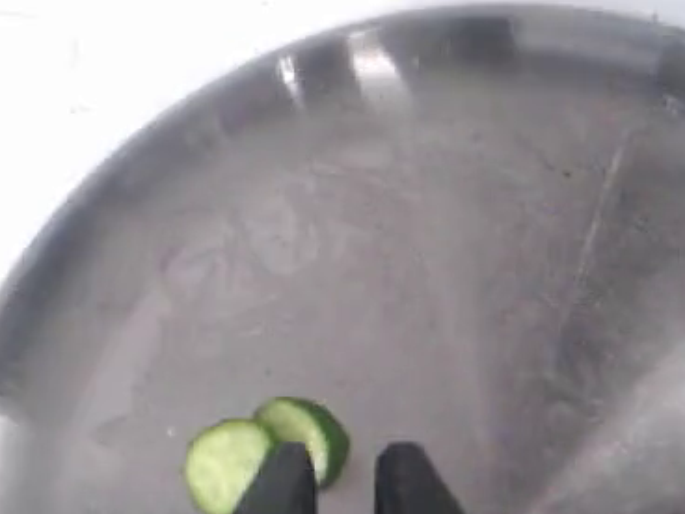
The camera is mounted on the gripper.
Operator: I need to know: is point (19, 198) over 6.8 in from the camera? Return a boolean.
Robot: true
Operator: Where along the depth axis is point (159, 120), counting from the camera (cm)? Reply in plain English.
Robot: In camera coordinates, point (159, 120) has a depth of 23.6 cm.
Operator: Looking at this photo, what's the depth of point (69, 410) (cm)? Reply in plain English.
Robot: Looking through the camera, point (69, 410) is about 22.5 cm away.
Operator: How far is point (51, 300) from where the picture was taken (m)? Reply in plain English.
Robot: Measured from the camera, point (51, 300) is 0.229 m away.
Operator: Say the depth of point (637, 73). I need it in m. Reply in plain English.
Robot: Looking through the camera, point (637, 73) is about 0.235 m away.
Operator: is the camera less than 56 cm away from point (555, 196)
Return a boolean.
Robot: true
